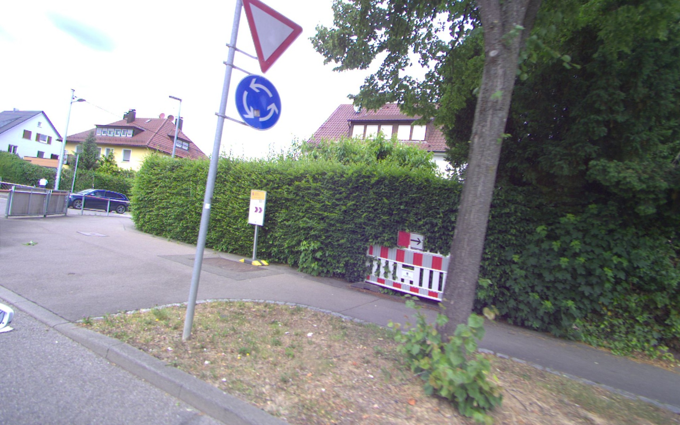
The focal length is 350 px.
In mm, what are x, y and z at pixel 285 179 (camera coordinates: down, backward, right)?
(-1078, -9117, -1470)

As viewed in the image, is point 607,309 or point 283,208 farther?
point 283,208

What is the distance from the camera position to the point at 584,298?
5.89m

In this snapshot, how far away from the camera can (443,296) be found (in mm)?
6853

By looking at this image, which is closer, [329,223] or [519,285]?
[519,285]

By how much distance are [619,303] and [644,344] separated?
2.18ft

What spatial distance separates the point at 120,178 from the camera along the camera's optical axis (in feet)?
102

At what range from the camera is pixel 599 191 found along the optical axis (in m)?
6.60

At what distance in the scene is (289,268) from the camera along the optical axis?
29.4 ft

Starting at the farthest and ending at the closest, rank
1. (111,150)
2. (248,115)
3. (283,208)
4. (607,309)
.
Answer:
(111,150) > (283,208) > (607,309) > (248,115)

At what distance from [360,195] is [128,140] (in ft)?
138

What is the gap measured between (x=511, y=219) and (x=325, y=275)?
4281 millimetres

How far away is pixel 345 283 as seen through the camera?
8.13 metres

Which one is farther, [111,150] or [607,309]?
[111,150]

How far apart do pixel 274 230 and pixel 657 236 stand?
7.60m

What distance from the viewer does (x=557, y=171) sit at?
5.41m

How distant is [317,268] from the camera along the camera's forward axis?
831 centimetres

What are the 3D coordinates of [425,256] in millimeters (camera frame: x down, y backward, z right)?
(663, -6996, 1683)

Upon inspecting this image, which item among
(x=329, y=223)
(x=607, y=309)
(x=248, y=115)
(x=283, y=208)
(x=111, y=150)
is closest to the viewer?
(x=248, y=115)

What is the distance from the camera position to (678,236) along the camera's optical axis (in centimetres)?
535

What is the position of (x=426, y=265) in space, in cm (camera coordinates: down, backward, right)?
(83, -699, 171)

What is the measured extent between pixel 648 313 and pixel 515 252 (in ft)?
7.19

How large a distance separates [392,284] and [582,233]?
11.5ft
